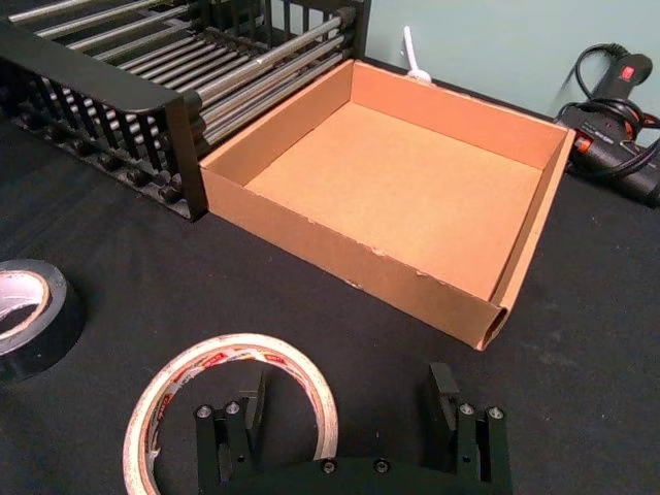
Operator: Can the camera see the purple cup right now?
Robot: No
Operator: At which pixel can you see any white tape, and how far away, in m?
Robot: (222, 350), 0.207 m
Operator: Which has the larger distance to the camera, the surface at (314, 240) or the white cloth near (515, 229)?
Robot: No white cloth in view
